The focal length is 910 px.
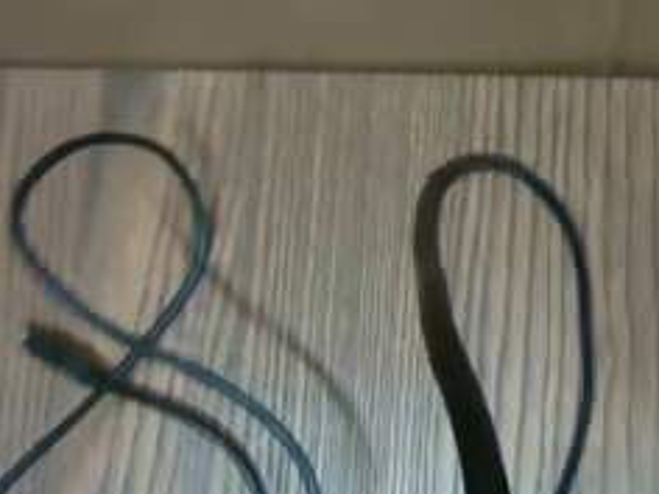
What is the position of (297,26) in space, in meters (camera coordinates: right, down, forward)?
(-0.010, -0.087, 0.379)

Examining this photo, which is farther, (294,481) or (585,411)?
(294,481)

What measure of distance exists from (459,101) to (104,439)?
21.4 centimetres

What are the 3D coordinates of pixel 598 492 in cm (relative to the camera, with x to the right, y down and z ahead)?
(11.0, 10.1, 35.5)

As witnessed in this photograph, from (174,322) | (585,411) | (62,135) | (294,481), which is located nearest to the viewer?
(585,411)

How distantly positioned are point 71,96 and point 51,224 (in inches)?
2.35

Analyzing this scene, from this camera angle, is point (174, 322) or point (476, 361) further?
point (174, 322)

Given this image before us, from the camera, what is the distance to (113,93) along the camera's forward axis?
0.448 m

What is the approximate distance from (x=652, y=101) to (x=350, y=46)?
5.14 inches

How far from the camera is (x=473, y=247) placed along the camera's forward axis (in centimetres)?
38.9

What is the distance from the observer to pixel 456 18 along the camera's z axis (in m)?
0.351

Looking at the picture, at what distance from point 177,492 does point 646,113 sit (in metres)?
0.260

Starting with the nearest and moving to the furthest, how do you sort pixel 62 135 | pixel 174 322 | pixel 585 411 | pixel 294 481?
pixel 585 411
pixel 294 481
pixel 174 322
pixel 62 135

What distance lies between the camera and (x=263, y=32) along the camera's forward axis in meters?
0.389

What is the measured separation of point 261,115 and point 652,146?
174mm

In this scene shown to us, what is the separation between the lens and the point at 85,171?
0.444 meters

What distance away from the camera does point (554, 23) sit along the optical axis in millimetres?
345

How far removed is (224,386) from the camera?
40.7 cm

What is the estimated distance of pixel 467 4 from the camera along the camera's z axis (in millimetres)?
340

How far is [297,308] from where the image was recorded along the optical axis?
1.328 ft

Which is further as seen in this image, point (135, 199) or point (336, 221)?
point (135, 199)

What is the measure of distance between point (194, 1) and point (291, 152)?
7.9 centimetres

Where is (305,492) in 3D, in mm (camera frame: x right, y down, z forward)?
(-9, 104, 389)
